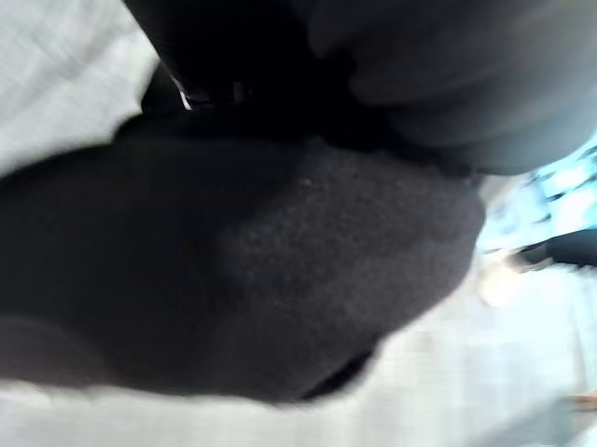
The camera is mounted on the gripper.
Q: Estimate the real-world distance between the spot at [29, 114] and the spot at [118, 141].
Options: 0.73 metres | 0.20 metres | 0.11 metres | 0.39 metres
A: 0.73 metres
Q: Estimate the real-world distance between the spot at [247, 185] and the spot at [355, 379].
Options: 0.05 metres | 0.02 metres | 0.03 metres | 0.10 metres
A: 0.05 metres
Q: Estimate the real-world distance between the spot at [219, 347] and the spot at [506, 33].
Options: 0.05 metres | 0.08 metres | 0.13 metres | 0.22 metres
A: 0.08 metres
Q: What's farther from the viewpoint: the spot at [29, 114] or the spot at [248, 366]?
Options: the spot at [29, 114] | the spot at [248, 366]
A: the spot at [29, 114]
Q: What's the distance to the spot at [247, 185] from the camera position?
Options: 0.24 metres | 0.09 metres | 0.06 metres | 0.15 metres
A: 0.06 metres
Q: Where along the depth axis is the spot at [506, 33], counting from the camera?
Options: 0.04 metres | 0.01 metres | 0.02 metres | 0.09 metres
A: 0.04 metres
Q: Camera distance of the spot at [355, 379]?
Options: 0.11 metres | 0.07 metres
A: 0.07 metres
